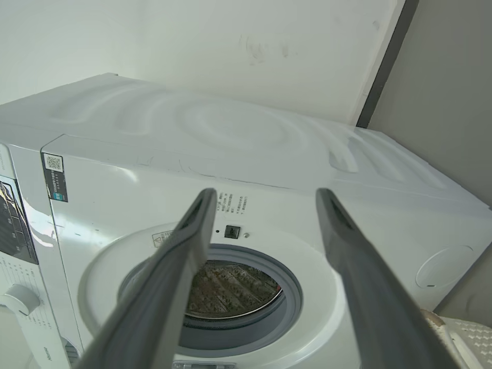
In camera coordinates, the knob at (21, 300) has a depth of 40.7 cm.
Between the control panel at (3, 214) and the knob at (21, 300), the distance is 17.1 cm.
The estimated width of the knob at (21, 300) is 5.6 cm.
The camera is separated from the control panel at (3, 214) by 34.3 cm.
